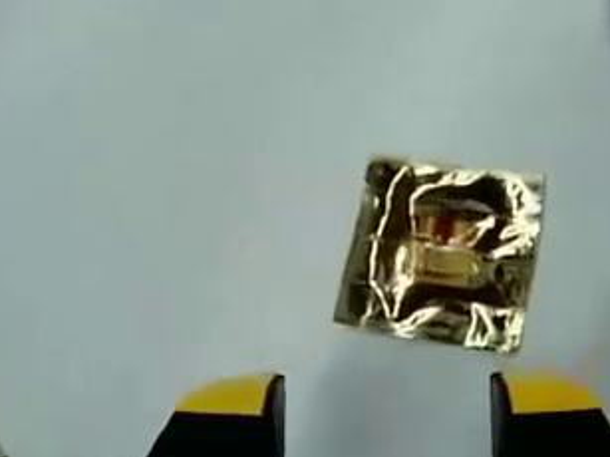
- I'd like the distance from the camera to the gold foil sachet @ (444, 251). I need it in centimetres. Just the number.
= 13.7
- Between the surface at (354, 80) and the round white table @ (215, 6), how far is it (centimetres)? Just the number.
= 10.4
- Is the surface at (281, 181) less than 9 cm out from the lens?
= no
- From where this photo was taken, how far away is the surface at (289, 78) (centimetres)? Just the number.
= 17.6
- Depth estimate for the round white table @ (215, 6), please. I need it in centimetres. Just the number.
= 20.7
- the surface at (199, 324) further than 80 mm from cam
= yes
